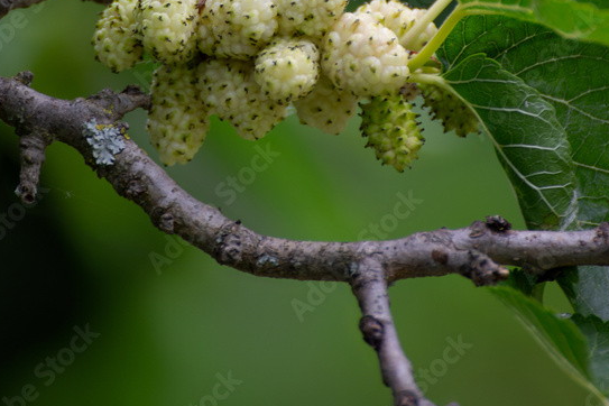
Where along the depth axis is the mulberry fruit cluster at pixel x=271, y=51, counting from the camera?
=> Maybe 18.5 cm.
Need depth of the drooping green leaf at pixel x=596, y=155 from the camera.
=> Roughly 19.4 cm.
